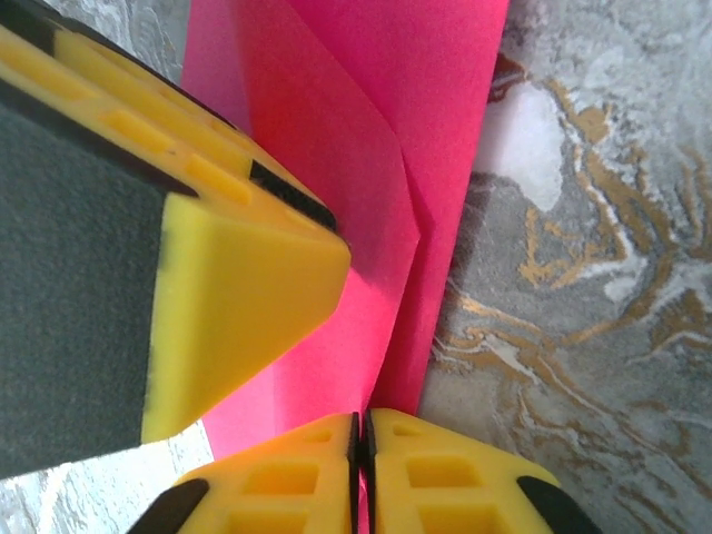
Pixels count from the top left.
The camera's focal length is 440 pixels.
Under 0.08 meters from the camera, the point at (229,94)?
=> nope
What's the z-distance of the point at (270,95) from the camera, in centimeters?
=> ~10.3 centimeters
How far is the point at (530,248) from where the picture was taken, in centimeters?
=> ~7.5 centimeters
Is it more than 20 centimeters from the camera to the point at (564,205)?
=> nope
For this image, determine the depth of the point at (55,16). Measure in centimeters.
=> ~8.4 centimeters
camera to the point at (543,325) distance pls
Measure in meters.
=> ~0.075 meters
